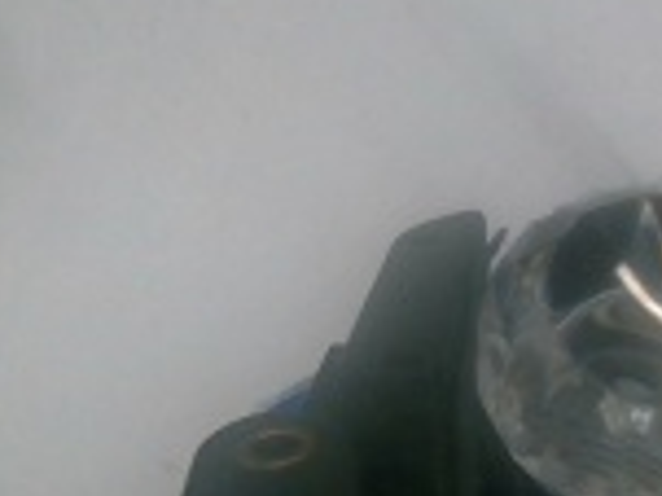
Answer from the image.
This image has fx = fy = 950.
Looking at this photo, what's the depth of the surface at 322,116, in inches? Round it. 8 in
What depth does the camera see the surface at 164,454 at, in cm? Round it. 18 cm
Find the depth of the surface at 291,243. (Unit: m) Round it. 0.20 m
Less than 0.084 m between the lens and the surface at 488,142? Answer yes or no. no
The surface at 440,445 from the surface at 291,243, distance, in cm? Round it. 12 cm
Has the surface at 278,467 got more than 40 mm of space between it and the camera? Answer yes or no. yes
